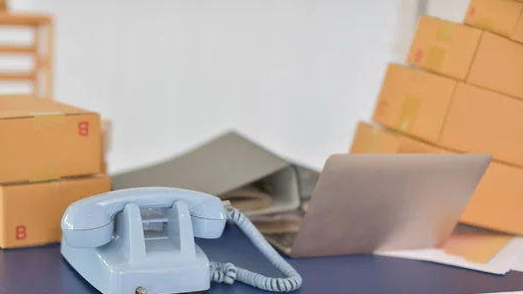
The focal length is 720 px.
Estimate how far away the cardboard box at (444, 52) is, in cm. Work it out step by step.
Edges: (413, 37), (473, 56)
Physical size ≈ 10.6 cm
Size in pixels = √((473 - 413)² + (56 - 37)²) = 63 px
Depth = focal length × physical size / size in pixels = 720 × 10.6 / 63 = 121.1 cm
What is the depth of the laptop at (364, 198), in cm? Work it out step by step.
Edges: (265, 235), (491, 158)
Physical size ≈ 34.0 cm
Size in pixels = √((491 - 265)² + (235 - 158)²) = 239 px
Depth = focal length × physical size / size in pixels = 720 × 34.0 / 239 = 102.4 cm
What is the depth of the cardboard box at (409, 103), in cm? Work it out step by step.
Edges: (379, 92), (447, 112)
Physical size ≈ 12.1 cm
Size in pixels = √((447 - 379)² + (112 - 92)²) = 71 px
Depth = focal length × physical size / size in pixels = 720 × 12.1 / 71 = 122.7 cm
